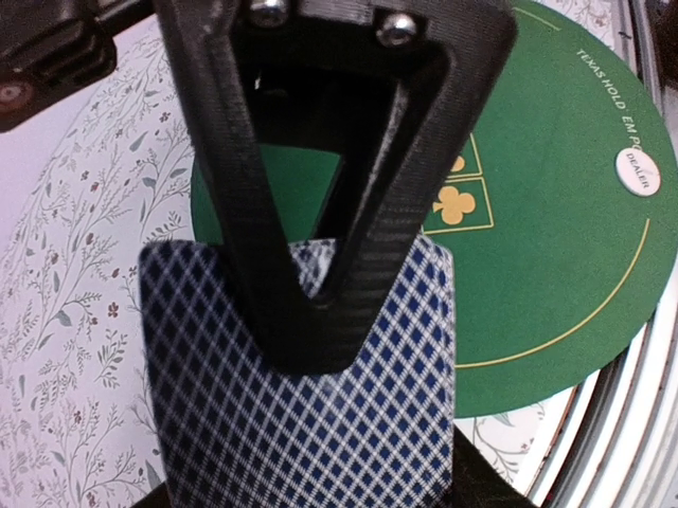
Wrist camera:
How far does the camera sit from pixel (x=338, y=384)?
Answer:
6.4 cm
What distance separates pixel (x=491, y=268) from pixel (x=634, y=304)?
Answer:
12.1 cm
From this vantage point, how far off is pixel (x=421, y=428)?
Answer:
6.5 cm
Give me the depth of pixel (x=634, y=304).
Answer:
20.5 cm
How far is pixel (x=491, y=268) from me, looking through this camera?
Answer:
24.3 cm
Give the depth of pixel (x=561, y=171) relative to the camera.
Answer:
25.1 cm
